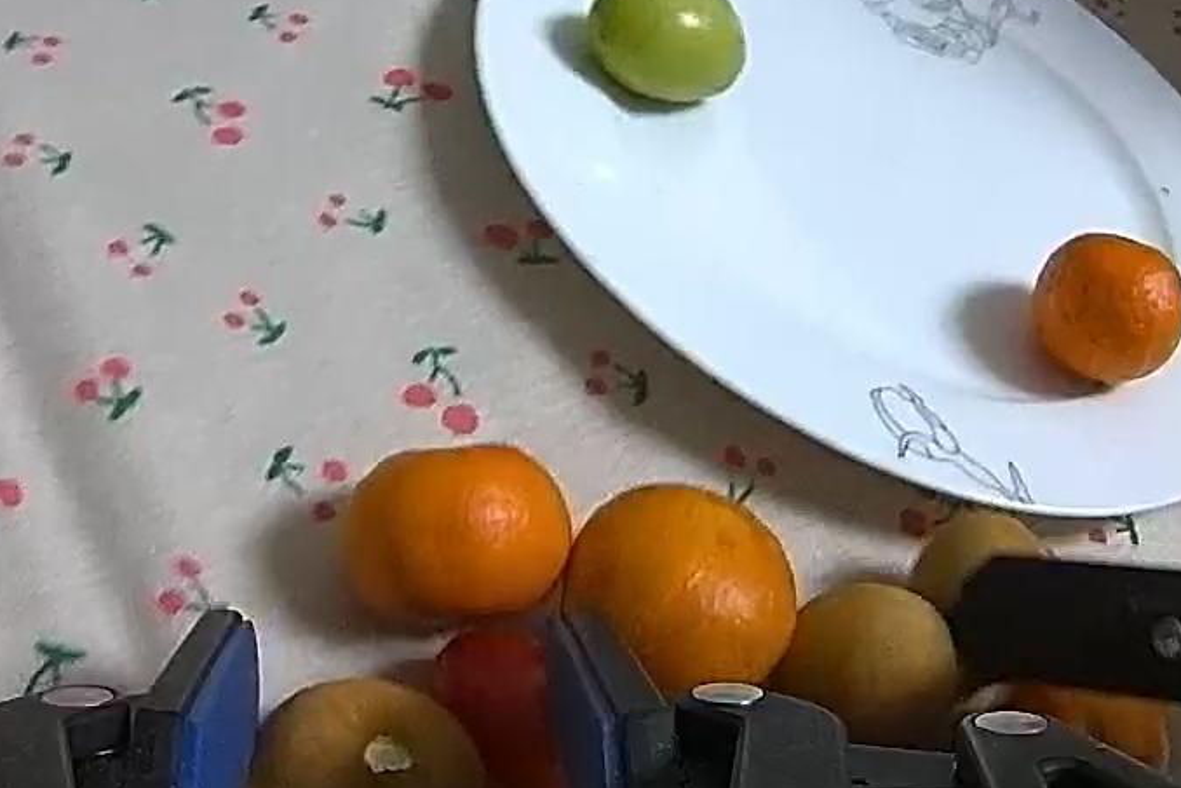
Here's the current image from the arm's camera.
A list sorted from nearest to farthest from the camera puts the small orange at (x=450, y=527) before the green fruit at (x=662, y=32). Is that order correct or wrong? Correct.
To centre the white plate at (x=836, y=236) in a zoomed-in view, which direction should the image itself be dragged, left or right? Left.
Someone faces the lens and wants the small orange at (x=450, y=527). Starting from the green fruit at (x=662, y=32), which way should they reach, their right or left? Right.
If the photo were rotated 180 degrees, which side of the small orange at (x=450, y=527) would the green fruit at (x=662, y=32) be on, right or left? Left.
